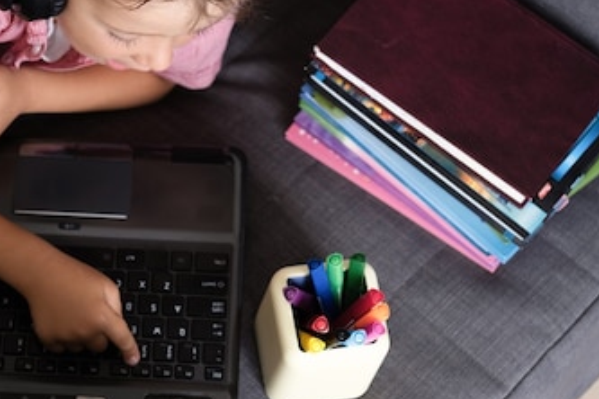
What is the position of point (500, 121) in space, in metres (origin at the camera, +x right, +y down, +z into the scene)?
(0.18, -0.07, 1.05)

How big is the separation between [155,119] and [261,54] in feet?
0.43

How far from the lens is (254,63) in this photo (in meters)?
1.19

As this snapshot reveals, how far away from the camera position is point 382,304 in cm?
94

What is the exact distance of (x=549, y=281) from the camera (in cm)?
111

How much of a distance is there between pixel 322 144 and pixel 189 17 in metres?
0.24

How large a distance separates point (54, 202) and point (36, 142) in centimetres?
6

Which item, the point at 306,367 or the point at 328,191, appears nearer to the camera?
the point at 306,367

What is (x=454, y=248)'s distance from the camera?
1113 millimetres

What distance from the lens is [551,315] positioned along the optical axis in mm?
1097

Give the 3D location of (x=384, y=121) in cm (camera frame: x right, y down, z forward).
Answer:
(8, -7, 107)

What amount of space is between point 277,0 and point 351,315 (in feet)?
1.33

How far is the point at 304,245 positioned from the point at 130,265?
16cm

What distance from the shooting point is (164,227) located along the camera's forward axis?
1.04 metres

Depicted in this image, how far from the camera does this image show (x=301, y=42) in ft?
3.95

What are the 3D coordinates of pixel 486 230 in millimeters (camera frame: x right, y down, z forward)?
(167, 28, 1081)

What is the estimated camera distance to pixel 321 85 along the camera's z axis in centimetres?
109

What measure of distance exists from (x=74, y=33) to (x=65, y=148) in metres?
0.12

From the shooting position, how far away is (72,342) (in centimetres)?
98
